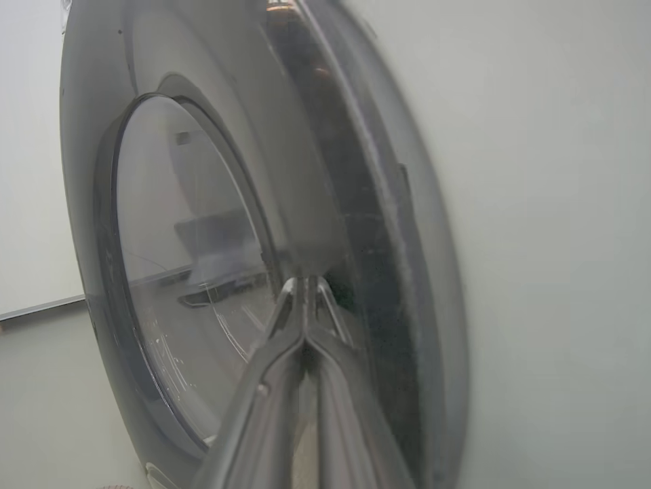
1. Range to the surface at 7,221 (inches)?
34.2
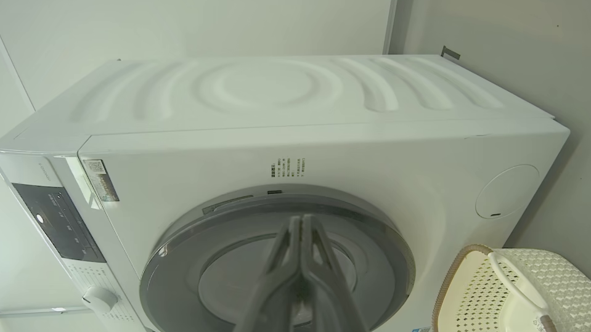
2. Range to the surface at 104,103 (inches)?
18.2
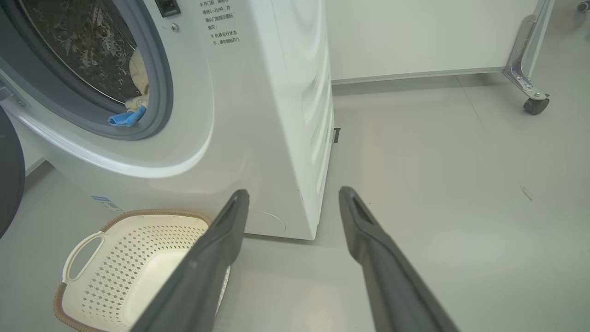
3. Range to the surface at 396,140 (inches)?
27.3
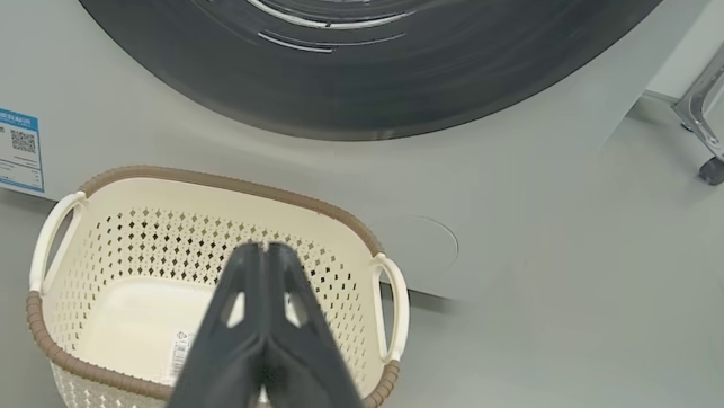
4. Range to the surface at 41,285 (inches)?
14.7
